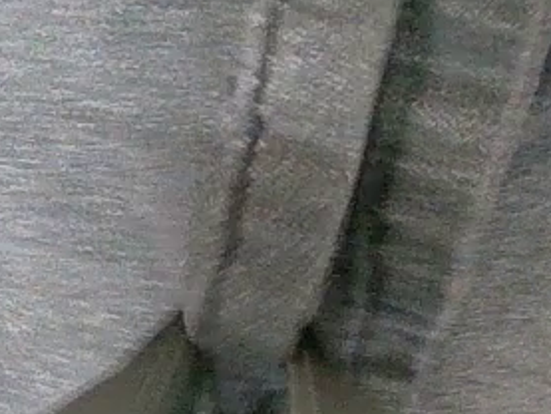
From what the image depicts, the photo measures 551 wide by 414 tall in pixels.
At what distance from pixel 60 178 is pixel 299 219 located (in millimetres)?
51

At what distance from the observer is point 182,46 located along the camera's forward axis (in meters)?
0.128

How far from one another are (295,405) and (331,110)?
0.045 meters

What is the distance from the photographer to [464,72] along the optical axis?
0.115m

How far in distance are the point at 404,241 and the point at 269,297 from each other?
25 millimetres

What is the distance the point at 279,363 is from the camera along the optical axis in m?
0.134

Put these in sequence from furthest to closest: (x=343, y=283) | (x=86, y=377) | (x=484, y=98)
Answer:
(x=86, y=377) > (x=343, y=283) > (x=484, y=98)

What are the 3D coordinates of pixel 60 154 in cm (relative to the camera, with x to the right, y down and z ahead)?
(-4.0, -1.0, 14.6)

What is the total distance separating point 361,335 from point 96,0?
0.249 ft

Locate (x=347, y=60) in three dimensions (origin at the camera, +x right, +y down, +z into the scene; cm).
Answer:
(1.0, -2.1, 11.5)

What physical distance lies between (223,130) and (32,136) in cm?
4.0

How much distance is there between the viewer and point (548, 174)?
0.126 m

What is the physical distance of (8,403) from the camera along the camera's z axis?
18.7 centimetres

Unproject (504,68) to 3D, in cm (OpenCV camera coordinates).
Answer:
(3.3, -2.0, 11.4)

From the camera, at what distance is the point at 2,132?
5.77 inches

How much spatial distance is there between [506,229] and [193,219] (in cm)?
5.5

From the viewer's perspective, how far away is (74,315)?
167 mm

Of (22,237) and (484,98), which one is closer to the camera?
(484,98)

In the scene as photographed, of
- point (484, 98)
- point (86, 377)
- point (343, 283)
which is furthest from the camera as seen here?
point (86, 377)

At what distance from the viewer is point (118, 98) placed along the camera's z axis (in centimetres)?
13.7

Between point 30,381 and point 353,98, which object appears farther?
point 30,381

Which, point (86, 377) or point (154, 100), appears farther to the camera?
point (86, 377)

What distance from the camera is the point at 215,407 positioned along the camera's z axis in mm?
138
